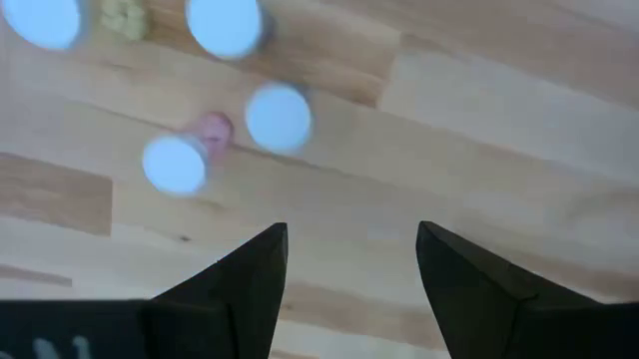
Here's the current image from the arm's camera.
Say how far the tool tip is from the white cap seen at (50, 21). (in cm) A rough figure will do. Reply in plain English.
The Euclidean distance from the gripper fingertips to the white cap seen at (50, 21) is 13 centimeters.
